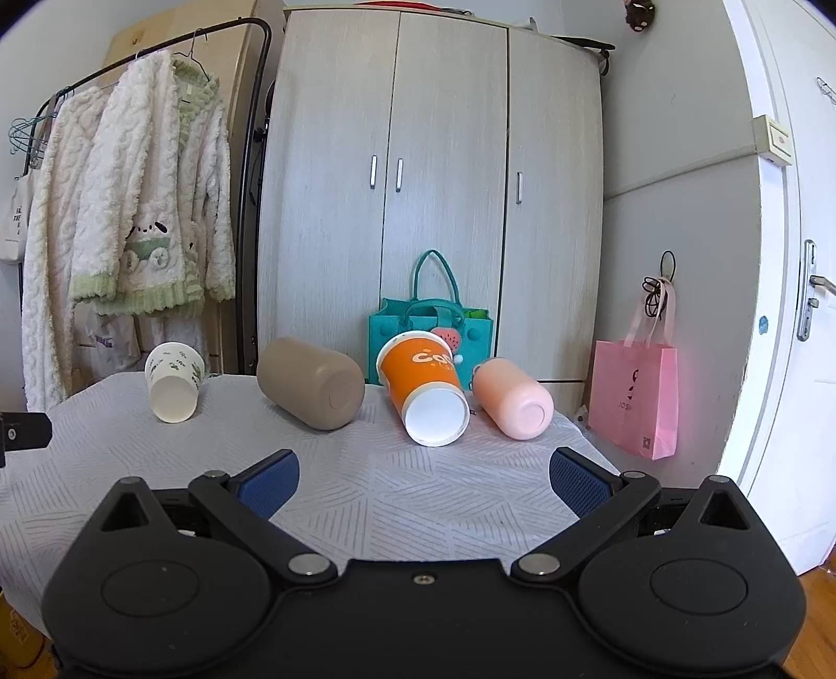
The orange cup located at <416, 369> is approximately 6.5 cm in width.
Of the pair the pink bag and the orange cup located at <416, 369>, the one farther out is the pink bag.
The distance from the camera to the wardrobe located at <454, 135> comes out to 97.1 cm.
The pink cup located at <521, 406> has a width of 5.5 cm.
